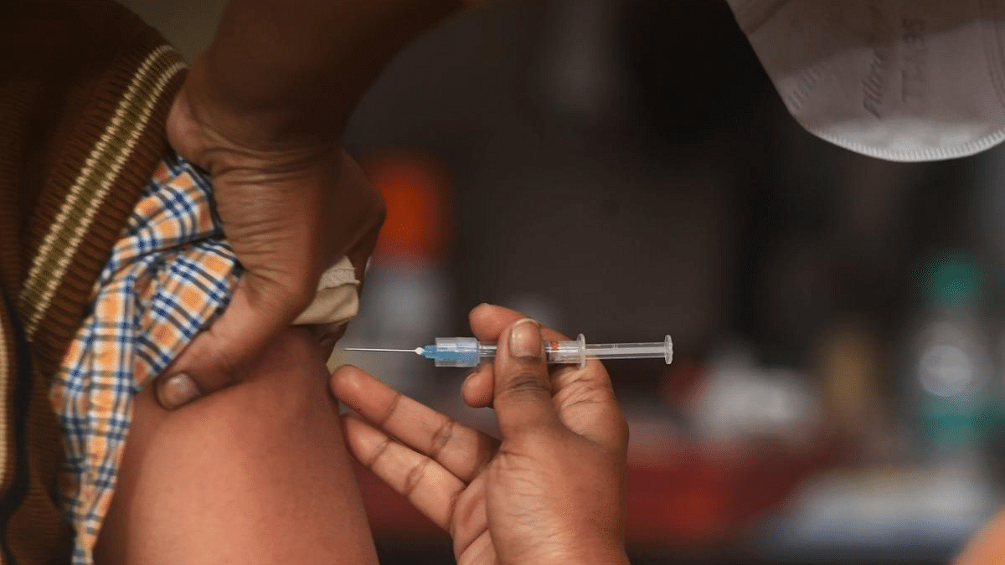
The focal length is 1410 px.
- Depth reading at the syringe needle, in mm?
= 474
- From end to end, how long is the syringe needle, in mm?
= 25
